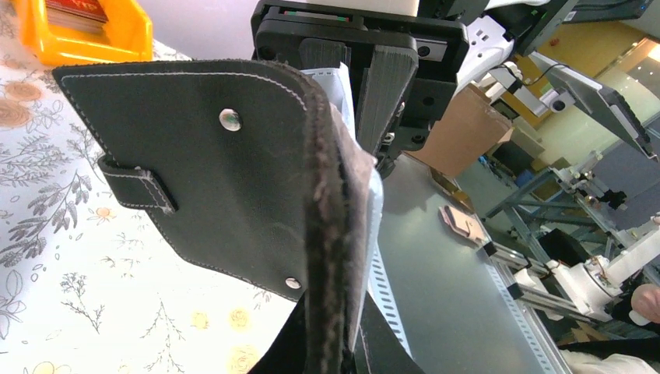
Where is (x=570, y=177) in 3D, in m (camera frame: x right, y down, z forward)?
(2.090, -0.077, 2.922)

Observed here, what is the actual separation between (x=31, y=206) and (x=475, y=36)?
1.637ft

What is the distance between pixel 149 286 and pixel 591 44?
629.9 centimetres

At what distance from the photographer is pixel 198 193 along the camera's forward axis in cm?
11.6

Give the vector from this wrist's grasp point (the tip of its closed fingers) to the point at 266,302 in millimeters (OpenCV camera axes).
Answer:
(-70, 88, 259)

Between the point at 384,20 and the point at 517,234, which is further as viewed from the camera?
the point at 517,234

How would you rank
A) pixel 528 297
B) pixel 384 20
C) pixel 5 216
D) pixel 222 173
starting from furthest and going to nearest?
pixel 528 297
pixel 5 216
pixel 384 20
pixel 222 173

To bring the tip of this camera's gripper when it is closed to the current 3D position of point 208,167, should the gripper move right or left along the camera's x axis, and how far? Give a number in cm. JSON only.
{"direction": "left", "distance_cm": 4.0}

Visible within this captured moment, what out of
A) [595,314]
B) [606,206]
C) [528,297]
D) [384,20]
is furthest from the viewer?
[606,206]

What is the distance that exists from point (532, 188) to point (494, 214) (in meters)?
0.454

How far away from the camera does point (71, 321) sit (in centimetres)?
24.4

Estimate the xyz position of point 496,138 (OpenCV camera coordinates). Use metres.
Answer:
(0.460, -0.133, 0.933)

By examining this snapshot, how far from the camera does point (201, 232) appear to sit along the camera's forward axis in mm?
135

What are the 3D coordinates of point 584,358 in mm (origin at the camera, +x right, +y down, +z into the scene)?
(571, 387, 751)

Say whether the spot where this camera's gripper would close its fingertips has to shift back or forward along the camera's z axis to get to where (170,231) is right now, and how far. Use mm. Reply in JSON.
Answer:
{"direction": "forward", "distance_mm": 47}

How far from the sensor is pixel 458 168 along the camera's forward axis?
0.992 meters

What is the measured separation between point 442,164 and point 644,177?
11.063 feet

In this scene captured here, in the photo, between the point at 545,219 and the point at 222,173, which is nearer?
the point at 222,173

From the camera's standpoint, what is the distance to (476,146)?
94.5 cm

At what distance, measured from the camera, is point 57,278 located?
0.256m

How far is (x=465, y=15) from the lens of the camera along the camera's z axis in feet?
0.768

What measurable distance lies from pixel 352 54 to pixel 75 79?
0.329 feet

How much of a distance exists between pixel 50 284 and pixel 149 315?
7.4cm

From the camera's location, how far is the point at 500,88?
86.2 centimetres

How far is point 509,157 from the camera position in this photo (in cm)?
584.9

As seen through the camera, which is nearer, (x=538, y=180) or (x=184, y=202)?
(x=184, y=202)

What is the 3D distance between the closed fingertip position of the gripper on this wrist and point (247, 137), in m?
0.053
